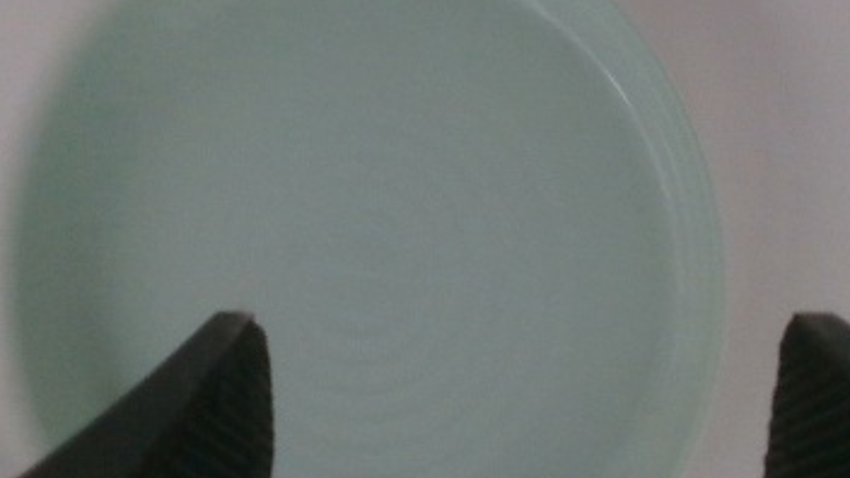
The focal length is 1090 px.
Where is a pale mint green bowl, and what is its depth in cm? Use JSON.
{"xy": [370, 150], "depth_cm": 27.8}
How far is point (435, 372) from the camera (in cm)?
26.6
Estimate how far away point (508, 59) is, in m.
0.270
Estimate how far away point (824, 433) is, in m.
0.102
